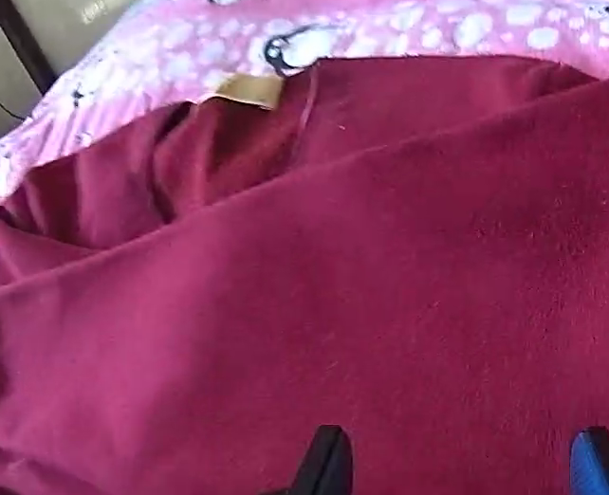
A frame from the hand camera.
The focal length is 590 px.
Any partly folded red sweater in view? yes
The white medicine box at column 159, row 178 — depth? no white medicine box in this image
